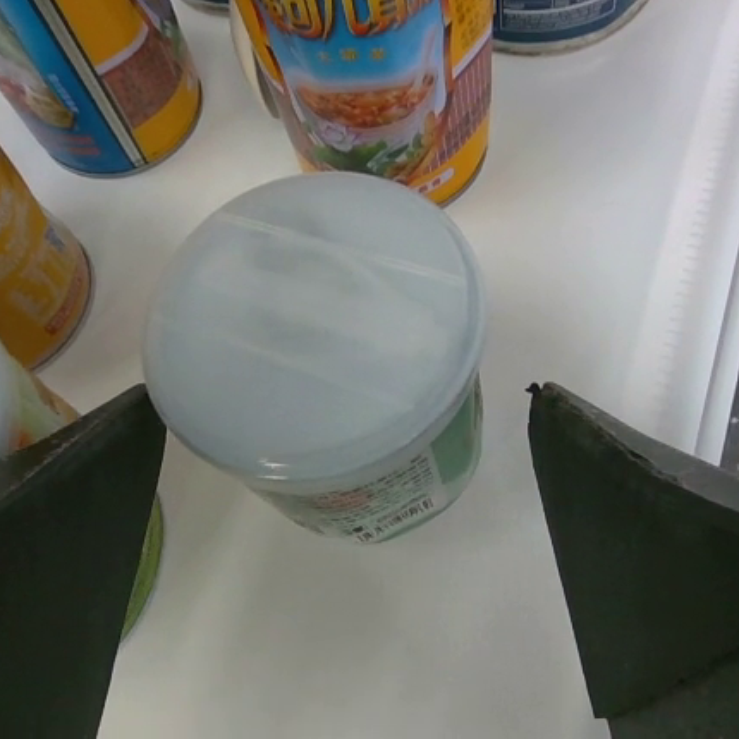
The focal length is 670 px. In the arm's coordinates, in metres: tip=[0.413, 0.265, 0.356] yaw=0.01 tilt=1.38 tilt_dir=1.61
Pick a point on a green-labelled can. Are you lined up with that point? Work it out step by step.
Green-labelled can: at (313, 335)
Where the gripper would land if lowered straight down: (343, 404)
Offset right in the picture: about -0.001 m
Offset up in the picture: about 0.002 m
Picture right, in the arm's axes = (cos(yaw), sin(yaw)) = (cos(0.01), sin(0.01)) = (1.000, 0.010)
Picture up, in the arm's axes = (-sin(yaw), cos(yaw)) = (-0.010, 1.000)
Move = offset right * picture right + offset up * picture up = -0.001 * (1.000, 0.010) + 0.002 * (-0.010, 1.000) = (-0.001, 0.002) m
New position = tip + move = (0.413, 0.265) + (-0.001, 0.002) = (0.412, 0.267) m
Length of the move = sqrt((-0.001)^2 + 0.002^2) = 0.002 m
Lined up (within 0.02 m)? 0.002 < 0.02, so yes
